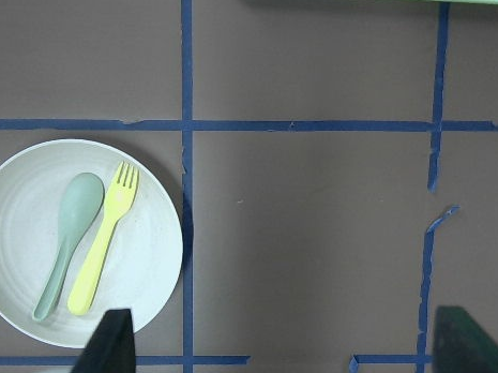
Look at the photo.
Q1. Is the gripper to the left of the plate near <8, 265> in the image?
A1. Nope

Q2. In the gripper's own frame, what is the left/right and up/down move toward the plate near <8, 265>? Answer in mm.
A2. Left 252 millimetres and down 93 millimetres

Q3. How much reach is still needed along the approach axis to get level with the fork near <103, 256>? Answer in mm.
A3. 309 millimetres

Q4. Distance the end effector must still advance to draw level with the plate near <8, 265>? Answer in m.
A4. 0.313 metres

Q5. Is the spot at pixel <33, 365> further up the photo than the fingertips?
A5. Nope

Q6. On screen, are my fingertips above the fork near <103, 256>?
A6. Nope

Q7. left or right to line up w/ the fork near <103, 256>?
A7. Left

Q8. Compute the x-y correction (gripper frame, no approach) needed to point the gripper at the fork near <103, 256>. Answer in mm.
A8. Left 156 millimetres and down 82 millimetres

